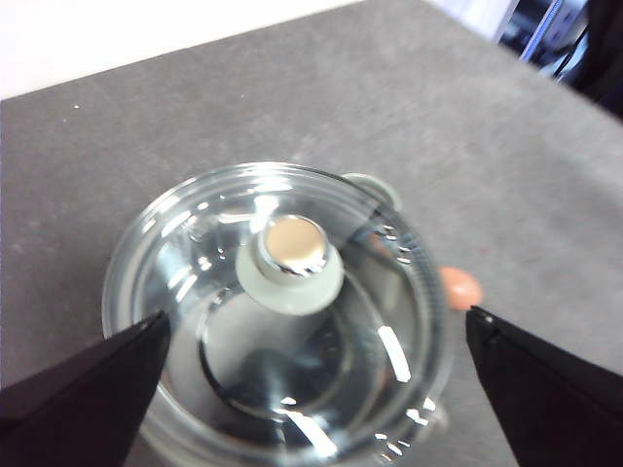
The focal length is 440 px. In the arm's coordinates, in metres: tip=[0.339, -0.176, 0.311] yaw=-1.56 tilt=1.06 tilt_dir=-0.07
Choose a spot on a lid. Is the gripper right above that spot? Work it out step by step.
Lid: at (297, 289)
Where the gripper would land: (281, 458)
Error right in the picture ≈ 0.003 m
Error up in the picture ≈ 0.084 m
Picture right, in the arm's axes = (cos(yaw), sin(yaw)) = (cos(-1.56), sin(-1.56)) = (0.011, -1.000)
Picture up, in the arm's axes = (-sin(yaw), cos(yaw)) = (1.000, 0.011)
Move = error right × picture right + error up × picture up = 0.003 × (0.011, -1.000) + 0.084 × (1.000, 0.011) = (0.084, -0.002) m
Goal = tip + move = (0.339, -0.176) + (0.084, -0.002) = (0.423, -0.178) m
Distance to move = √(0.084² + (-0.002)²) = 0.084 m
Lined up (within 0.02 m)? 0.084 ≥ 0.02, so no
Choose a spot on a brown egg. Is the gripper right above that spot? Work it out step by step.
Brown egg: at (463, 291)
Where the gripper would land: (281, 458)
Error right in the picture ≈ 0.190 m
Error up in the picture ≈ 0.185 m
Picture right, in the arm's axes = (cos(yaw), sin(yaw)) = (cos(-1.56), sin(-1.56)) = (0.011, -1.000)
Picture up, in the arm's axes = (-sin(yaw), cos(yaw)) = (1.000, 0.011)
Move = error right × picture right + error up × picture up = 0.190 × (0.011, -1.000) + 0.185 × (1.000, 0.011) = (0.187, -0.188) m
Goal = tip + move = (0.339, -0.176) + (0.187, -0.188) = (0.526, -0.364) m
Distance to move = √(0.187² + (-0.188)²) = 0.265 m
Lined up (within 0.02 m)? 0.265 ≥ 0.02, so no
